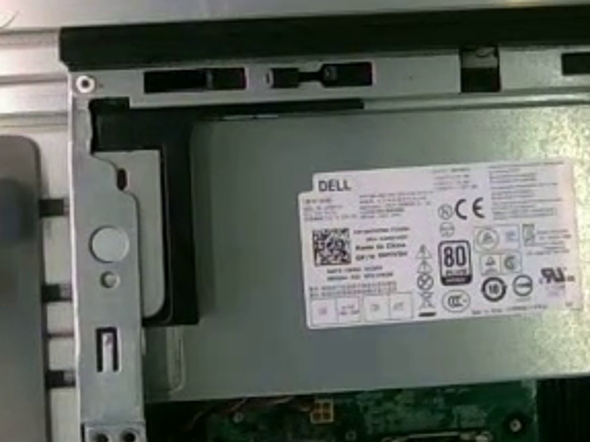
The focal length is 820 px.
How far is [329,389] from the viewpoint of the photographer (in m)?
0.227

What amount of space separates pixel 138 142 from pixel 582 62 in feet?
0.393

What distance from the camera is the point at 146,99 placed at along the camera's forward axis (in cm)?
20.9

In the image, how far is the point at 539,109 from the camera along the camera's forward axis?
0.227 m

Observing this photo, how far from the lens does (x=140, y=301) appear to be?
0.684 feet

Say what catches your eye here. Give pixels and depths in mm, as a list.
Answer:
- power-supply box (410, 245): 227 mm

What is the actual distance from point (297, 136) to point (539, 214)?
0.231 feet

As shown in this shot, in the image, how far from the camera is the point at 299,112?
8.69 inches

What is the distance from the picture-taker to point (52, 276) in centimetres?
37.4

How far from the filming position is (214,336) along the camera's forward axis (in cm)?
22.3

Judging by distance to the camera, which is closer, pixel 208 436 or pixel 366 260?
pixel 366 260

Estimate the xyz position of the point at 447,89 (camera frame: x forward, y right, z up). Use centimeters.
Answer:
(21.6, 4.0, 3.5)

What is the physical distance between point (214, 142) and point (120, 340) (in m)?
0.057

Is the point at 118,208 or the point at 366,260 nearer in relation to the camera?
the point at 118,208

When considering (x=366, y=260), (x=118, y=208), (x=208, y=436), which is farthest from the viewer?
(x=208, y=436)

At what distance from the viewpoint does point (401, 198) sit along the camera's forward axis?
22.5cm

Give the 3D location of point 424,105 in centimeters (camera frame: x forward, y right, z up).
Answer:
(22.2, 3.5, 3.2)

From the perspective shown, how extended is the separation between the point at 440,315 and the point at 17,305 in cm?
21.8
